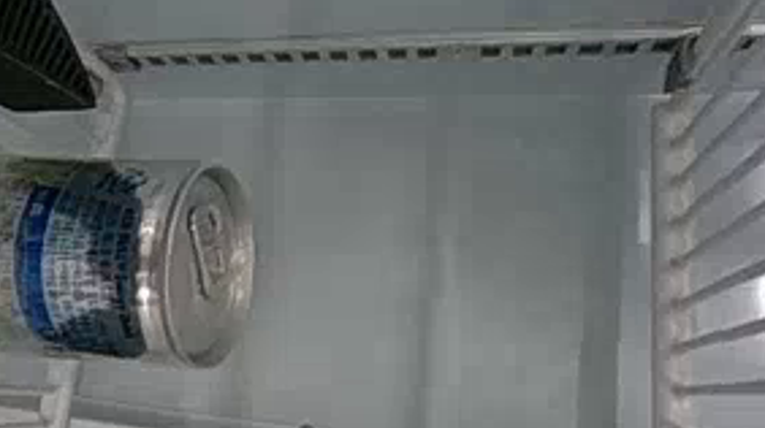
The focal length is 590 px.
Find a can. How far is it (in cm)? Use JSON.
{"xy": [17, 255], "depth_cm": 13.2}
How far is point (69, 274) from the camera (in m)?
0.130
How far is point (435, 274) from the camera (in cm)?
29.4
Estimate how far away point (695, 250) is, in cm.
21.6
